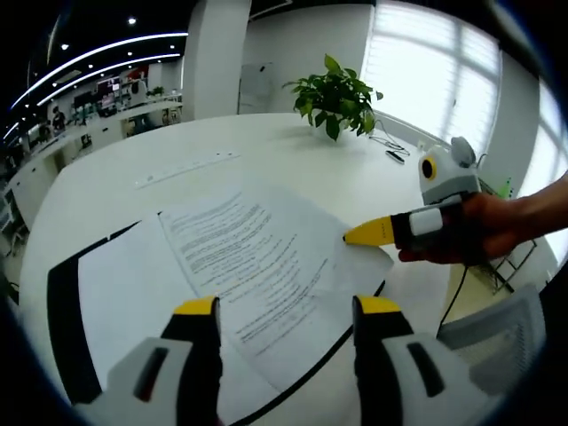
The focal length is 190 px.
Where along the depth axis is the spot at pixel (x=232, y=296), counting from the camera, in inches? It's roughly 7.1 inches from the lens.
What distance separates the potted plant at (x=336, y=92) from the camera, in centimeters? 62.0 centimeters.
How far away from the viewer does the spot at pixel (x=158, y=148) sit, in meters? Close to 0.502 meters.
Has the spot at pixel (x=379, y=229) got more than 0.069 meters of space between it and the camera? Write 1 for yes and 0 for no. 1
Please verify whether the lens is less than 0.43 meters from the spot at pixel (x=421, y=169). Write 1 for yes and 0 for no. 1
